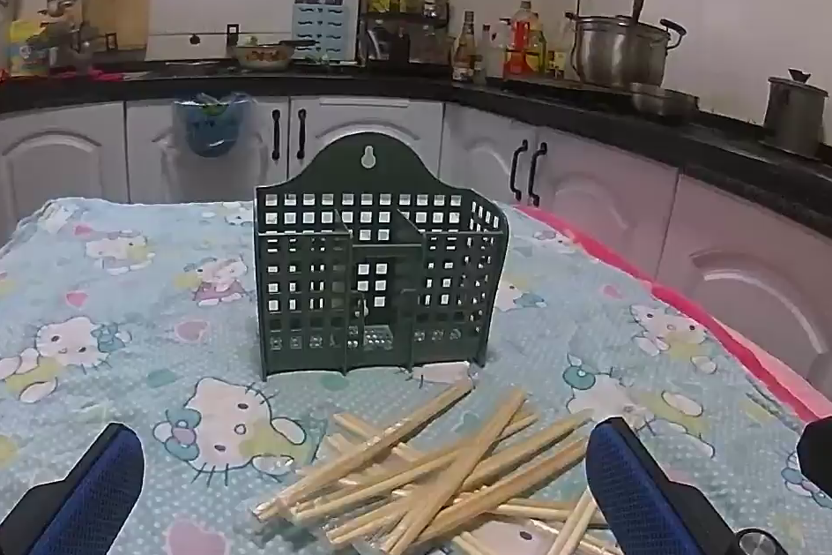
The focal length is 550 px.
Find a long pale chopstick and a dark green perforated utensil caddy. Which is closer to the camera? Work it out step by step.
Long pale chopstick: pixel (409, 424), depth ≈ 32.5 cm
Dark green perforated utensil caddy: pixel (380, 266), depth ≈ 37.7 cm
Comparison: 32.5 < 37.7
Closer: long pale chopstick
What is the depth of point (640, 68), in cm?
103.2
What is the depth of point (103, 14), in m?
1.495
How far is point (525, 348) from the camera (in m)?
0.436
